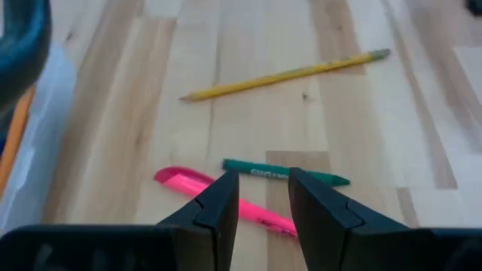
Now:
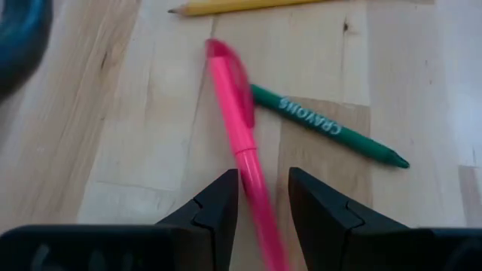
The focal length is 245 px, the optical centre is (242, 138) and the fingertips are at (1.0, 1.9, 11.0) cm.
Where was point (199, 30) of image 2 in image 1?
[202, 109]
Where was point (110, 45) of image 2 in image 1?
[142, 127]
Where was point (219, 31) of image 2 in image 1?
[216, 109]
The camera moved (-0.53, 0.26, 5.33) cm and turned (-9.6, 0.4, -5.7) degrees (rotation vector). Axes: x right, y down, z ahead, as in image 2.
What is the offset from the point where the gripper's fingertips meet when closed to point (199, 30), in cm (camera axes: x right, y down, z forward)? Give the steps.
Same point in image 1: (202, 109)
Lens distortion: small
Without the rotation = (202, 109) rotated by (9.6, -0.4, 5.7) degrees = (204, 62)
Shift in y = 62 - 30 = 32 px
Pixels from centre = 62 - 138 = -76 px
Depth = (focal length * move down - pixels from centre * move ahead) / shift = (245 * 0.26 - (-76) * 5.33) / 32 = (63.7 - (-405.08)) / 32 = 468.78 / 32 = 14.6 cm
Right of the camera = (x - centre x) * depth / focal length = (199 - 242) * 14.6 / 245 = -2.6 cm
Down from the camera = (y - centre y) * depth / focal length = (30 - 138) * 14.6 / 245 = -6.4 cm
Offset = (right, down, depth) - fingertips = (-2.6, -6.4, 14.6) - (1.0, 1.9, 11.0) = (-3.6, -8.3, 3.6) cm
Between the fingers? no
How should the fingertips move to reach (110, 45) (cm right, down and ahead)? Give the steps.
Same point in image 1: (142, 127)
Lens distortion: small
Without the rotation = (142, 127) rotated by (9.6, -0.4, 5.7) degrees = (141, 75)
Shift in x = 141 - 110 = 31 px
Pixels from centre = 141 - 242 = -101 px
Depth = (focal length * move right - pixels from centre * move ahead) / shift = (245 * (-0.53) - (-101) * 5.33) / 31 = (-129.85 - (-538.33)) / 31 = 408.48 / 31 = 13.2 cm
Right of the camera = (x - centre x) * depth / focal length = (110 - 242) * 13.2 / 245 = -7.1 cm
Down from the camera = (y - centre y) * depth / focal length = (45 - 138) * 13.2 / 245 = -5.0 cm
Offset = (right, down, depth) - fingertips = (-7.1, -5.0, 13.2) - (1.0, 1.9, 11.0) = (-8.1, -6.9, 2.2) cm
Between the fingers? no
